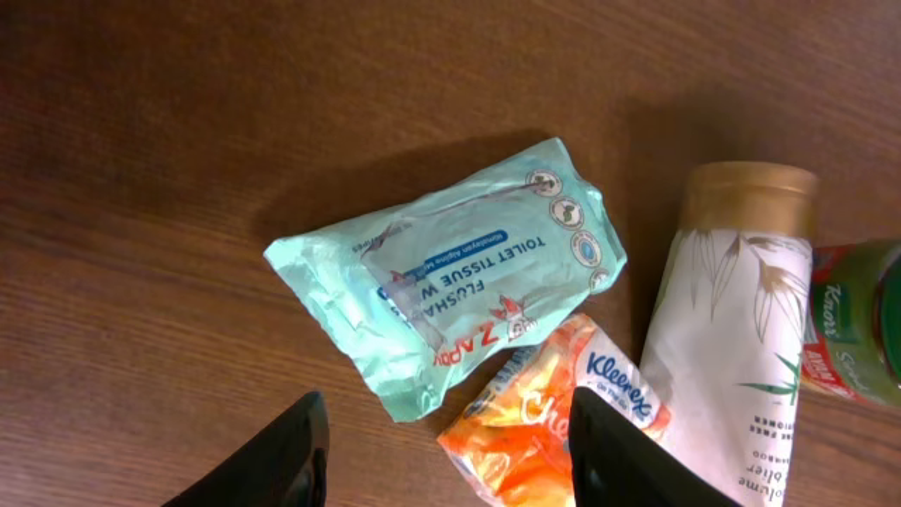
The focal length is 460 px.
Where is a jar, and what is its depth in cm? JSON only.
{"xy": [852, 337], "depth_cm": 16.5}
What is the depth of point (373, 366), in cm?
16.0
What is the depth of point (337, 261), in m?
0.15
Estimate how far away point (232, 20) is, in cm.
18.0
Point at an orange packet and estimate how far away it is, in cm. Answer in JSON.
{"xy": [504, 444], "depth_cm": 16.5}
